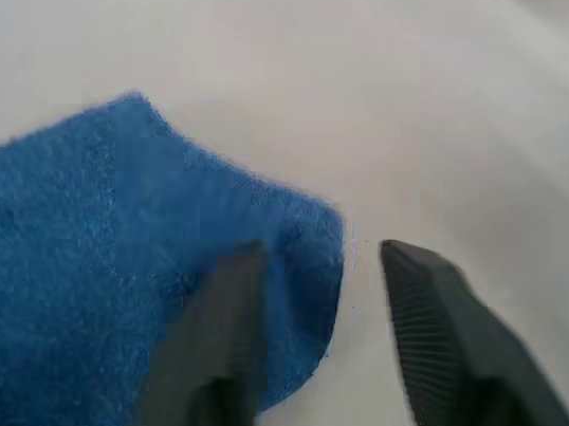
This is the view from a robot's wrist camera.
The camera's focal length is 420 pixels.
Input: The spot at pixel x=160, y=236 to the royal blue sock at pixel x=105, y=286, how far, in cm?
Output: 1.8
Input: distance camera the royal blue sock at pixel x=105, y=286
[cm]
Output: 9.0
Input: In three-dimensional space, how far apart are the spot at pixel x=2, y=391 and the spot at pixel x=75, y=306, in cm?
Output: 1.9
